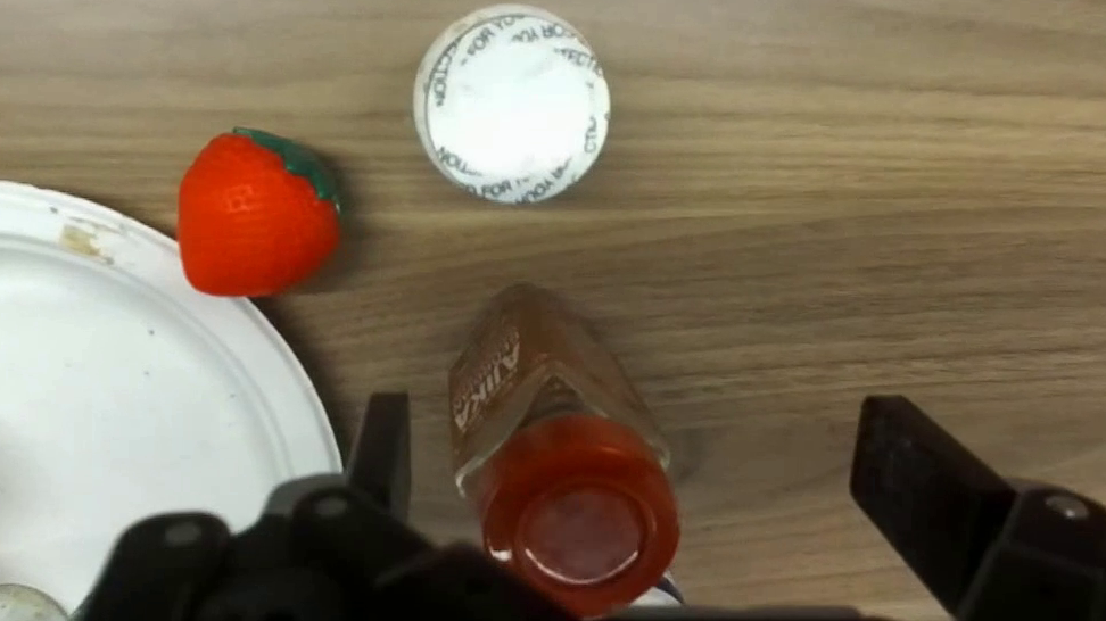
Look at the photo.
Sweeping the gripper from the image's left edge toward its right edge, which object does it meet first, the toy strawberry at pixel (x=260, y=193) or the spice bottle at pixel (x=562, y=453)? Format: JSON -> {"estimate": "the toy strawberry"}
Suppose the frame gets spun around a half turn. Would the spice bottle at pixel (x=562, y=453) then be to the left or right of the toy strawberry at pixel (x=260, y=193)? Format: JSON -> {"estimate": "left"}
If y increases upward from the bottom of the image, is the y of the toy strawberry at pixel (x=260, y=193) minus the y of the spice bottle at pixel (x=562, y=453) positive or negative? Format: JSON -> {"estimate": "positive"}
